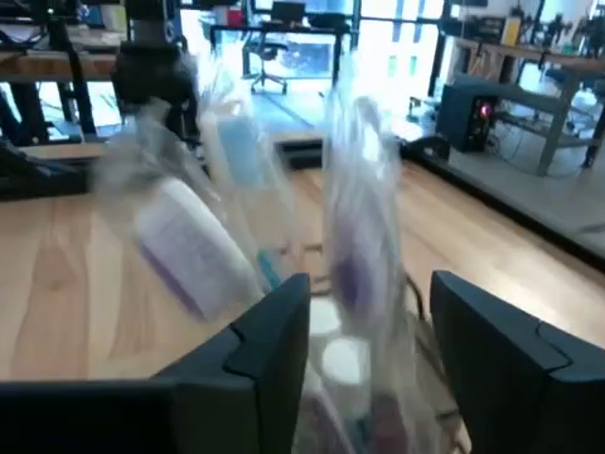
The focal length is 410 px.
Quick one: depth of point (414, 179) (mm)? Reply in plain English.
Somewhere near 576 millimeters.

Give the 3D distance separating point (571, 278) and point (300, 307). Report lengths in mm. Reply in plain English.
Somewhere around 393 millimeters.

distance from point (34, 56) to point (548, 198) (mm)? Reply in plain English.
Best guess: 2629 millimeters.

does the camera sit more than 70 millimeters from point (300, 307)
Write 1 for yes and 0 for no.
1

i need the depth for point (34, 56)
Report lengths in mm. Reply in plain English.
Roughly 1255 millimeters.

